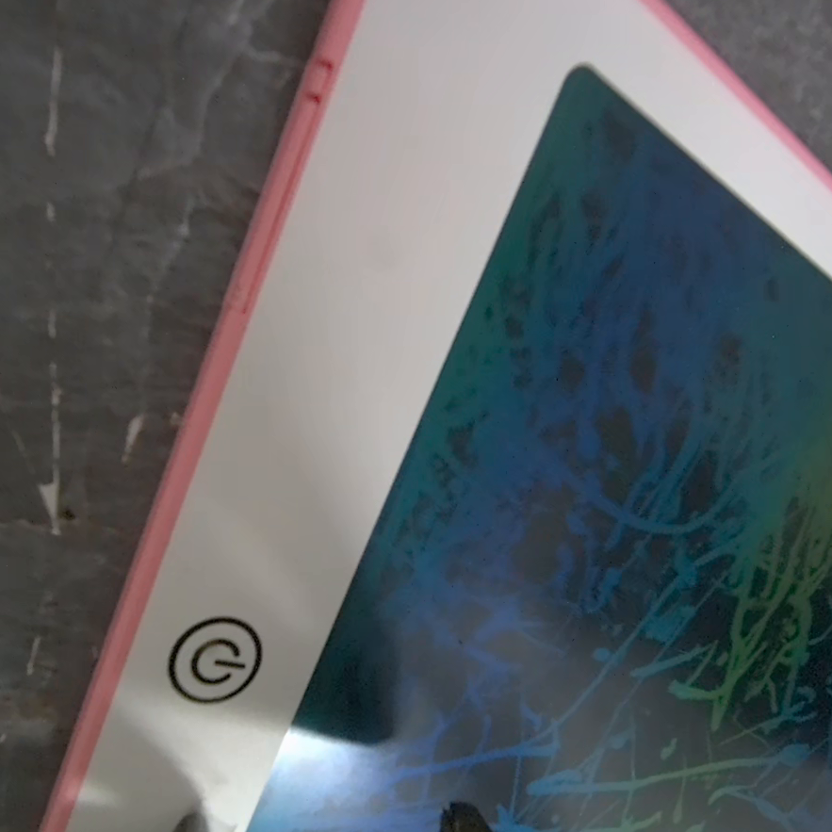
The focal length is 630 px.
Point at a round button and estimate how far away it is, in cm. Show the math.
Pixel: (218, 654)
Opposite edges: (172, 681), (258, 638)
Span in pixels = sqrt((258 - 172)**2 + (681 - 638)**2) = 96 px
Physical span ~ 1.3 cm
Depth = focal length * physical span / span in pixels = 630 * 1.3 / 96 = 8.5 cm
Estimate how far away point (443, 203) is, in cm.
8.0
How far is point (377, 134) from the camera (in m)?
0.074
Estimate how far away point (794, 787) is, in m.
0.156
